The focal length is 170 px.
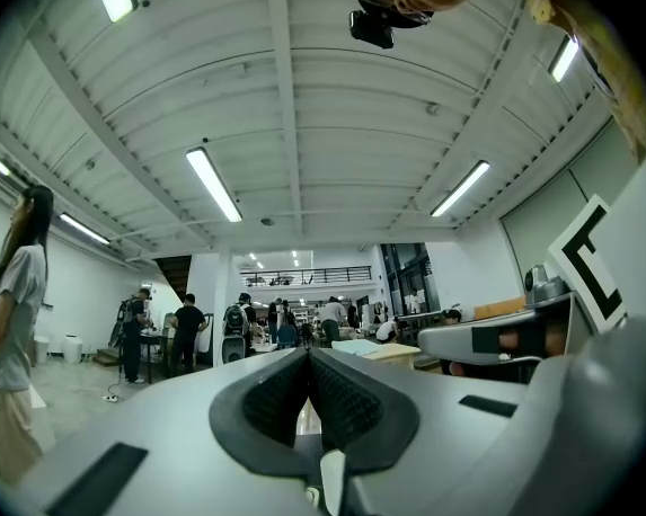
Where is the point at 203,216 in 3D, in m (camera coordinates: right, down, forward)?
(-2.084, -0.754, 2.572)

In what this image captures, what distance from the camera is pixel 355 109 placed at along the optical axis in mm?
1389

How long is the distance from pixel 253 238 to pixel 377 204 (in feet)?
8.190

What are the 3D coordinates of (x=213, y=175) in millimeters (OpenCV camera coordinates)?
(-1129, -893, 1505)

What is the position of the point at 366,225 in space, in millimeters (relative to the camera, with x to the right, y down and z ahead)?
(936, -684, 3595)

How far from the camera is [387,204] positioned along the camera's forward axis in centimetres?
293.9

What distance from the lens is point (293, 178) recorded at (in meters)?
1.942

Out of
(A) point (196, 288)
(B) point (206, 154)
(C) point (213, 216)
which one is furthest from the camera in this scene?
(A) point (196, 288)

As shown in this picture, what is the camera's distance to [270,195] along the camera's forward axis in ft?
7.887

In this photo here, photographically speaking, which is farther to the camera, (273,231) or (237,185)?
(273,231)

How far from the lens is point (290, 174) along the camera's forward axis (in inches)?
73.54

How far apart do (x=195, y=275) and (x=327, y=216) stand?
10.319 ft

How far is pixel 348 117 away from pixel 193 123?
5.093 feet

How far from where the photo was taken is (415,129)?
1.583 meters

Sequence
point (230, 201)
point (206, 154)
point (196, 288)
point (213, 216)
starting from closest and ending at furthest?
point (206, 154) → point (230, 201) → point (213, 216) → point (196, 288)

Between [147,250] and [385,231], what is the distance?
18.363ft

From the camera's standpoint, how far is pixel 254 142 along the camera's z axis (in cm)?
157.9

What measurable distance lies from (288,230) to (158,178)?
2.388 metres

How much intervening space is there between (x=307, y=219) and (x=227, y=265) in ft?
6.055

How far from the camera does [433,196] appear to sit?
277.3 centimetres

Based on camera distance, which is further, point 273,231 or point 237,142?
point 273,231

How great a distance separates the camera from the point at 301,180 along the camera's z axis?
7.370 ft

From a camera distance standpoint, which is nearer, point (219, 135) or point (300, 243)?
point (219, 135)
